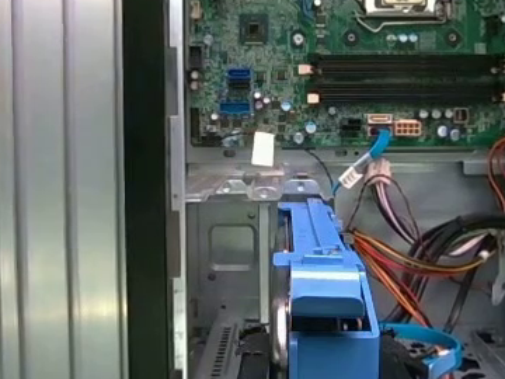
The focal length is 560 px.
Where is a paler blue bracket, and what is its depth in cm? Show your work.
Location: (333, 361)
Opposite edges: (292, 327), (376, 319)
Size in the image = √((376 − 292)² + (327 − 319)²) = 84 px
Physical size ≈ 1.9 cm
Depth = focal length × physical size / size in the image = 560 × 1.9 / 84 = 12.7 cm
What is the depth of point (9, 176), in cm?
42.7
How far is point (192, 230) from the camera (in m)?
0.425
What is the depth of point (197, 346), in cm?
38.0
